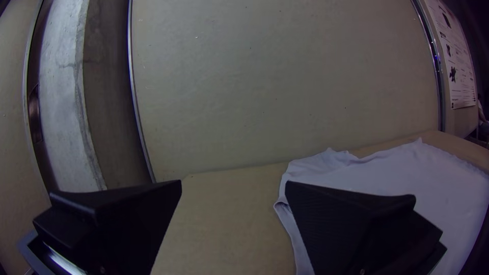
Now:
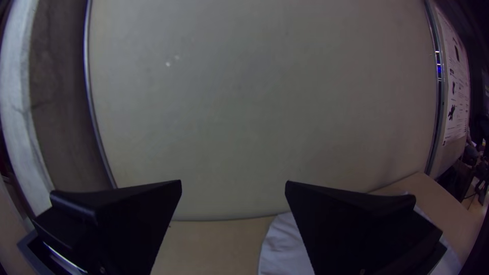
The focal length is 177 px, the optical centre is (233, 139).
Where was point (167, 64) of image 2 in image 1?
[196, 37]
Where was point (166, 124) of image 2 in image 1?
[195, 80]
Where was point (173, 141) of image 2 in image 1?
[200, 94]
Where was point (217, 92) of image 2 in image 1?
[235, 53]
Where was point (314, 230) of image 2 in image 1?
on the gripper
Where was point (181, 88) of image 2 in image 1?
[207, 52]
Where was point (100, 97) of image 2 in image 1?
[139, 67]
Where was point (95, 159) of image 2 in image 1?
[129, 117]
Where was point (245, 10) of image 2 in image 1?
out of view
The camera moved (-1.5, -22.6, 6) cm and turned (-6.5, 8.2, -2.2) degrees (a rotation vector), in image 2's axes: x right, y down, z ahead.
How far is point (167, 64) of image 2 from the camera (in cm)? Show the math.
Same point in image 1: (196, 37)
Lens distortion: too large to triangulate
Depth by eye ≈ 40.8 cm
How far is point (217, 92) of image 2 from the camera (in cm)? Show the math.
Same point in image 1: (235, 53)
Lens distortion: too large to triangulate
Depth by eye ≈ 43.5 cm
